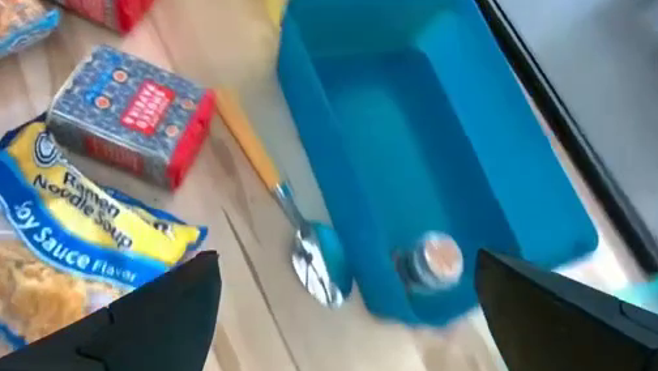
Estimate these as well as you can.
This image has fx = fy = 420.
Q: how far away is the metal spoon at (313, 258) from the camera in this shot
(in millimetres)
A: Roughly 305mm
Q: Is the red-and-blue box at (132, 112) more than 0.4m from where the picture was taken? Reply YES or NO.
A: NO
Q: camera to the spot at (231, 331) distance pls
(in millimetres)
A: Roughly 273mm
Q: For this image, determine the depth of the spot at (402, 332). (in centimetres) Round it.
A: Roughly 31cm
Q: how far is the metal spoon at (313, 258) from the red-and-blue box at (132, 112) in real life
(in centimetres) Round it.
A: Roughly 15cm
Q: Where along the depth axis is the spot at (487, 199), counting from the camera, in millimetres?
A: Roughly 393mm
